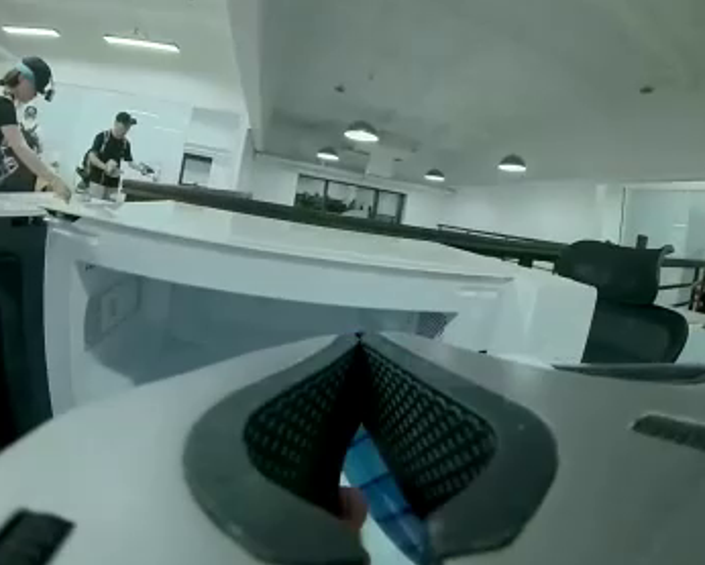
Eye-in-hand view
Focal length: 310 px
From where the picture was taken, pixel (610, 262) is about 66.5 centimeters away.
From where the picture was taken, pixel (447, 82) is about 378.0 centimeters away.
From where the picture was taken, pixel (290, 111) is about 490.3 centimeters away.
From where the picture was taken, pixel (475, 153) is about 545.4 centimeters away.
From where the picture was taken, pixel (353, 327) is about 49.2 centimeters away.
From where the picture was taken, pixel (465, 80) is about 364.3 centimeters away.
